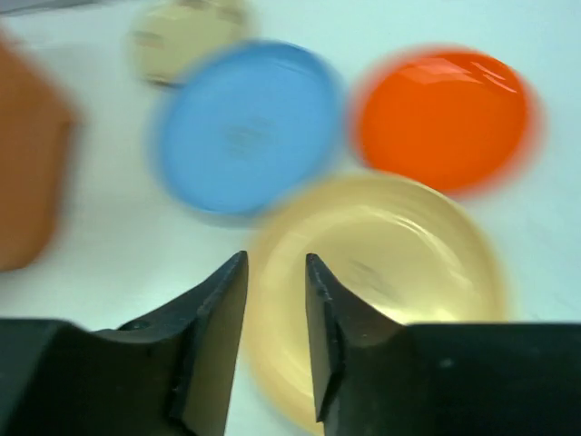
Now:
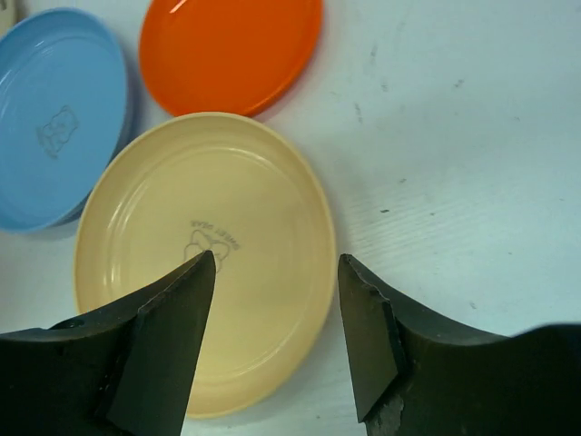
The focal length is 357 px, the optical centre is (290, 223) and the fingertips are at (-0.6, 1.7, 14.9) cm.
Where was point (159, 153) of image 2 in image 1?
[348, 196]
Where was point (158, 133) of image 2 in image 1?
[358, 181]
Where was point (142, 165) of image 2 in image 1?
[330, 200]
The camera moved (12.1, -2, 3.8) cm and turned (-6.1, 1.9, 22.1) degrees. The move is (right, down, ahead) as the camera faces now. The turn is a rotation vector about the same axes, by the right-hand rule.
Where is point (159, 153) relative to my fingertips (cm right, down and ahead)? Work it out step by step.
In image 1: (348, 196)
Lens distortion: small
Corrected for the turn = (348, 196) rotated by (6.1, -1.9, -22.1) degrees = (315, 140)
Disparity in x = 315 - 159 = 156 px
Pixels from centre = 315 - 290 = 25 px
Depth = (focal length * move right - pixels from centre * move ahead) / disparity = (357 * 12.1 - 25 * 3.8) / 156 = (4319.7 - 95) / 156 = 4224.7 / 156 = 27.1 cm
Right of the camera ≈ -10.1 cm
Down from the camera ≈ -5.3 cm
From the fingertips = (right, down, depth) - fingertips = (-10.1, -5.3, 27.1) - (-0.6, 1.7, 14.9) = (-9.5, -7.0, 12.2) cm
Would closing now pinch that exact spot? no
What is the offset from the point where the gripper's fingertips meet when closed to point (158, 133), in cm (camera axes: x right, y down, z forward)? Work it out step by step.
In image 1: (358, 181)
Lens distortion: small
Corrected for the turn = (358, 181) rotated by (6.1, -1.9, -22.1) degrees = (319, 122)
Disparity in x = 319 - 158 = 161 px
Pixels from centre = 319 - 290 = 29 px
Depth = (focal length * move right - pixels from centre * move ahead) / disparity = (357 * 12.1 - 29 * 3.8) / 161 = (4319.7 - 110.2) / 161 = 4209.5 / 161 = 26.1 cm
Right of the camera ≈ -9.8 cm
Down from the camera ≈ -6.6 cm
From the fingertips = (right, down, depth) - fingertips = (-9.8, -6.6, 26.1) - (-0.6, 1.7, 14.9) = (-9.2, -8.3, 11.2) cm
Would closing now pinch that exact spot? no
